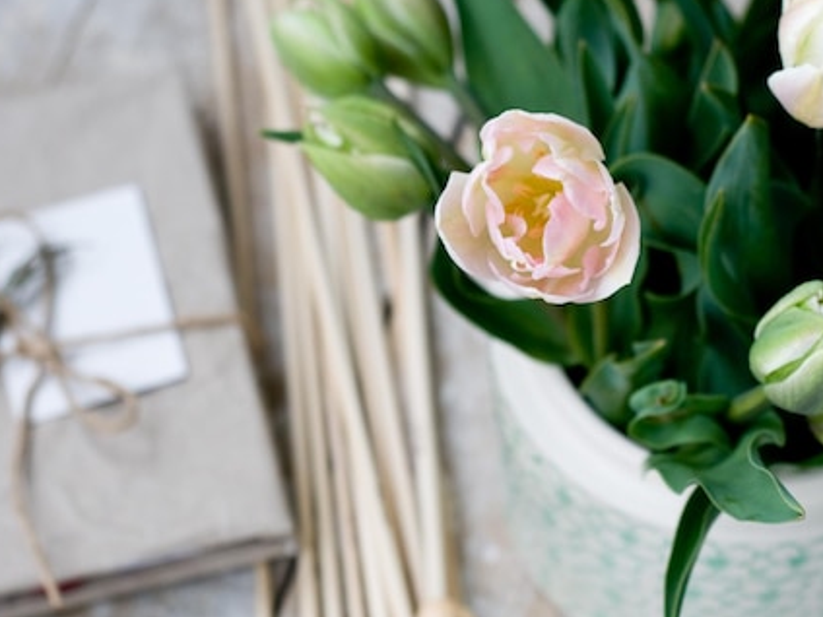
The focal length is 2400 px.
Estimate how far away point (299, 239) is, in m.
0.92
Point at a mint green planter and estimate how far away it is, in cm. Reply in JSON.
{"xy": [740, 565], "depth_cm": 74.7}
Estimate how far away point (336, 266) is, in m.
0.91
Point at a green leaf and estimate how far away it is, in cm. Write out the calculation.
Position in the image: (742, 227)
Opposite edges: (744, 121), (744, 319)
Apparent span = 319 - 121 = 198 px
True span ~ 5.6 cm
Depth = focal length * true span / apparent span = 2400 * 5.6 / 198 = 67.9 cm
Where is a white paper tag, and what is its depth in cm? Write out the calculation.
Position in the image: (90, 297)
Opposite edges: (70, 200), (109, 400)
Apparent span = sqrt((109 - 70)**2 + (400 - 200)**2) = 204 px
True span ~ 7.7 cm
Depth = focal length * true span / apparent span = 2400 * 7.7 / 204 = 90.6 cm
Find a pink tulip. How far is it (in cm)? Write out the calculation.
Position in the image: (540, 214)
Opposite edges: (478, 165), (627, 282)
Apparent span = sqrt((627 - 478)**2 + (282 - 165)**2) = 189 px
True span ~ 4.6 cm
Depth = focal length * true span / apparent span = 2400 * 4.6 / 189 = 58.4 cm
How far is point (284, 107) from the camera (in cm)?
93.4
